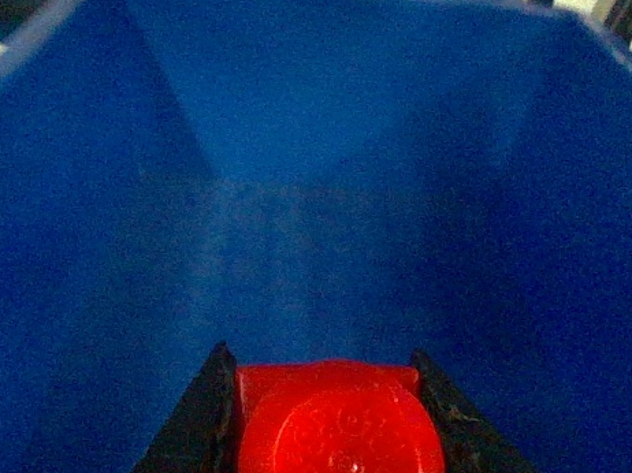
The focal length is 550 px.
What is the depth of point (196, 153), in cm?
48.7
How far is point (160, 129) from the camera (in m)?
0.463
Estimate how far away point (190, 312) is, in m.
0.382
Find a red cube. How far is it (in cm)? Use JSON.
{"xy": [338, 451], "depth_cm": 7.0}
